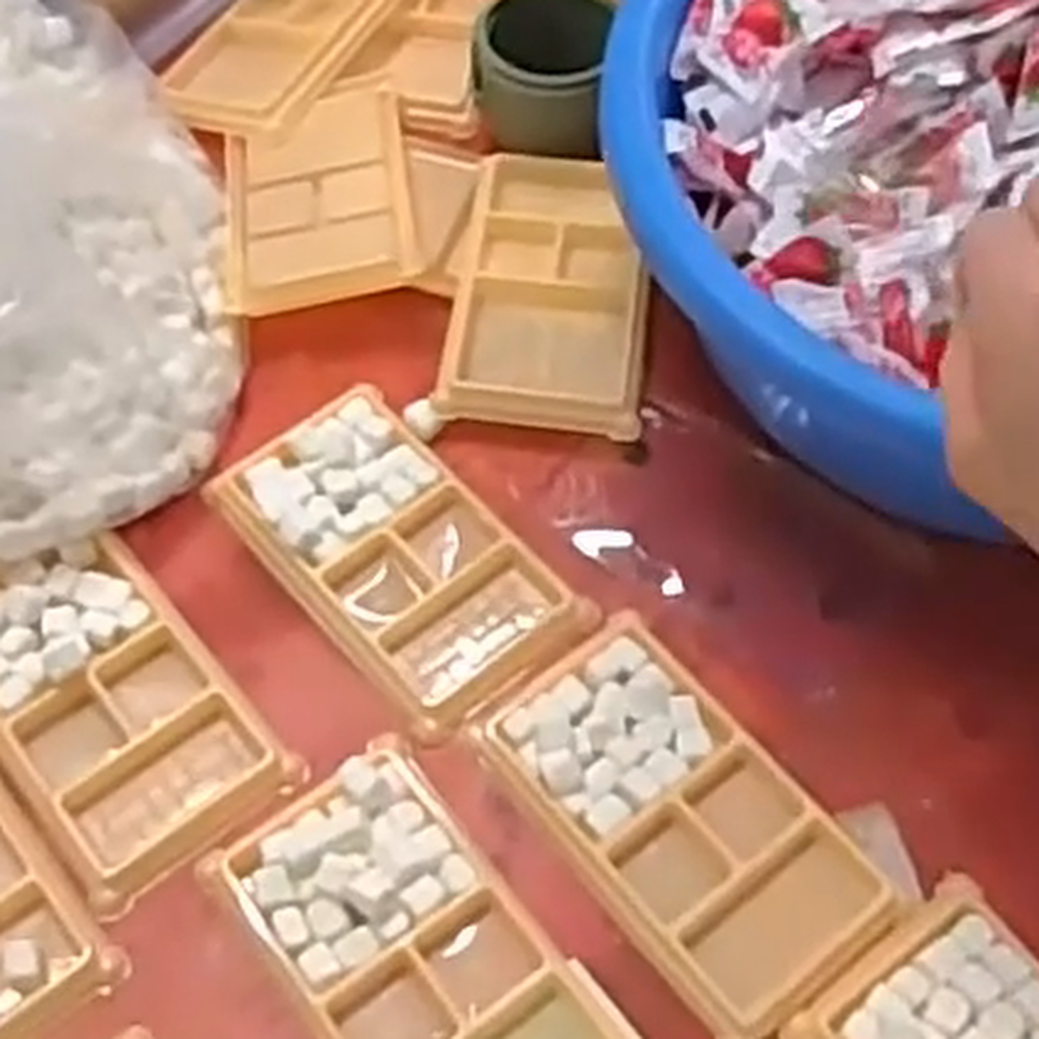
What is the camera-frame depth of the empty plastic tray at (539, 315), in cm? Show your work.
Edges: (539, 157), (539, 427)
Actual size across the view: about 11.1 cm
Size in pixels = 427 - 157 = 270 px
Focal length: about 1500 px
Depth = focal length * actual size / size in pixels = 1500 * 11.1 / 270 = 61.7 cm
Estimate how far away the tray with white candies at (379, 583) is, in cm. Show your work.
Edges: (287, 429), (518, 682)
Actual size across the view: about 12.8 cm
Size in pixels = sqrt((518 - 287)^2 + (682 - 429)^2) = 343 px
Depth = focal length * actual size / size in pixels = 1500 * 12.8 / 343 = 56.0 cm
